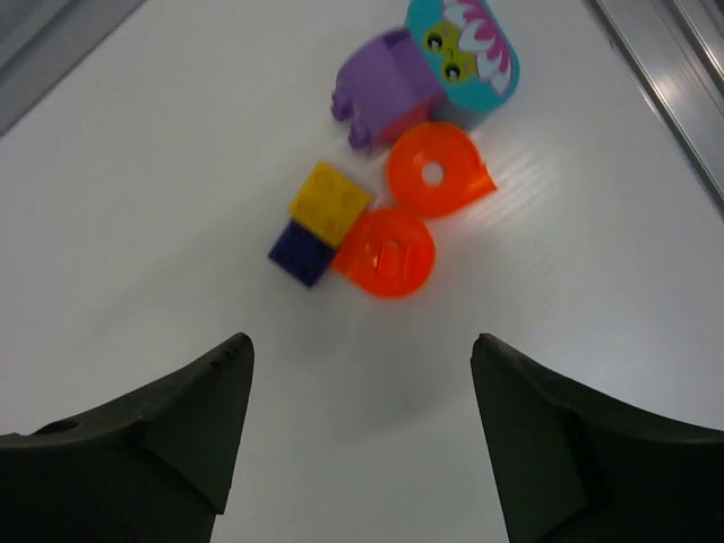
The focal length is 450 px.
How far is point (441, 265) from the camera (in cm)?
24.6
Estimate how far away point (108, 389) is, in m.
0.285
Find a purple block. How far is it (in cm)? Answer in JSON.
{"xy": [388, 91], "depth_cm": 18.0}
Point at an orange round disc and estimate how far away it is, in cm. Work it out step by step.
Position in the image: (436, 169)
Edge pixels: (391, 191), (476, 148)
Span in the image = √((476 − 391)² + (191 − 148)²) = 95 px
Physical span ≈ 4.7 cm
Distance = focal length × physical span ÷ span in the image = 450 × 4.7 ÷ 95 = 22.3 cm
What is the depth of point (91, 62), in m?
0.256
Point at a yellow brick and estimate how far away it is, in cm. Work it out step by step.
Position in the image: (330, 203)
Edge pixels: (310, 230), (347, 178)
Span in the image = √((347 − 310)² + (230 − 178)²) = 64 px
Physical span ≈ 3.1 cm
Distance = focal length × physical span ÷ span in the image = 450 × 3.1 ÷ 64 = 21.8 cm
